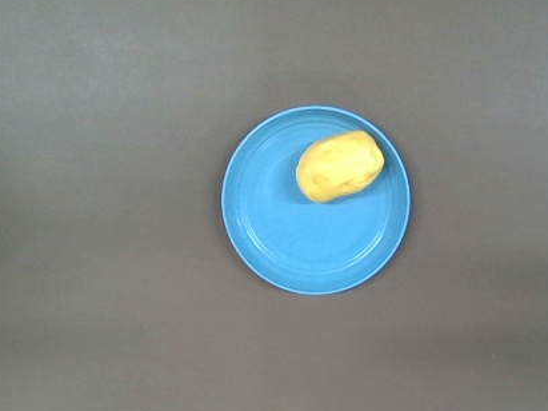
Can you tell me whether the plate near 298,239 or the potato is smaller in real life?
the potato
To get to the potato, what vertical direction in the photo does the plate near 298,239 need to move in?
up
